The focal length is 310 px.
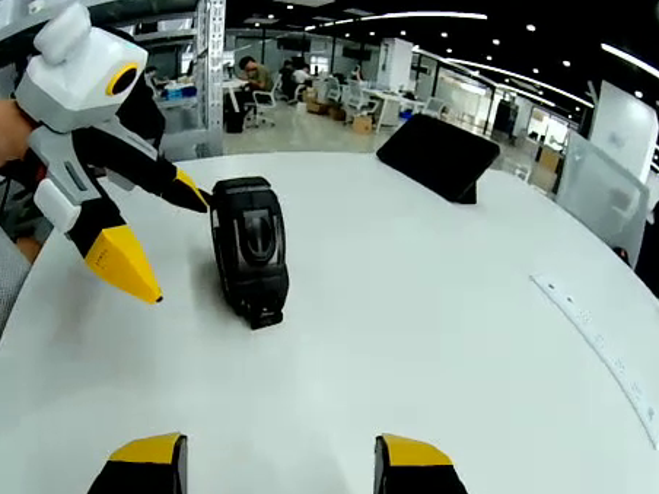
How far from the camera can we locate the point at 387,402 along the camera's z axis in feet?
0.538

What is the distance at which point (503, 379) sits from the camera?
0.188 metres

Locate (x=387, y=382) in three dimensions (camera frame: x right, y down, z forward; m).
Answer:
(0.038, 0.082, 0.176)

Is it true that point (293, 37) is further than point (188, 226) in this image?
Yes

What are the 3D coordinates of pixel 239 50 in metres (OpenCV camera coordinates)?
(-1.493, -3.795, 4.809)

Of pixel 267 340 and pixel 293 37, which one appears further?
pixel 293 37

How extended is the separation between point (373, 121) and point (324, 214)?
14.518 ft

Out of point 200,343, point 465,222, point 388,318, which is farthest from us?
point 465,222

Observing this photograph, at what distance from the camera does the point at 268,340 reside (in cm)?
19.6

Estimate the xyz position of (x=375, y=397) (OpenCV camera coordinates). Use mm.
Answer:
(30, 88, 166)

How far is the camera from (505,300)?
0.267 meters

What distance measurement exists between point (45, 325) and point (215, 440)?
181mm

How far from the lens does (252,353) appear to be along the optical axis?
184 millimetres

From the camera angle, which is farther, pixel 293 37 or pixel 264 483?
pixel 293 37

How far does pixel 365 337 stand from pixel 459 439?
97mm

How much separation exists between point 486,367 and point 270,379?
0.512ft

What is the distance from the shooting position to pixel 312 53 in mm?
5192

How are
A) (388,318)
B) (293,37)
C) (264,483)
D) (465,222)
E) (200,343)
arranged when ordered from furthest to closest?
1. (293,37)
2. (465,222)
3. (388,318)
4. (200,343)
5. (264,483)

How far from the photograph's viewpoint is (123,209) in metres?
0.343

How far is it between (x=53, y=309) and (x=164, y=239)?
0.450 feet

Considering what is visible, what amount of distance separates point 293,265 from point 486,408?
7.86 inches

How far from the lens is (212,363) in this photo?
0.565 ft

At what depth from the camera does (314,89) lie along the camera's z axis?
4867mm
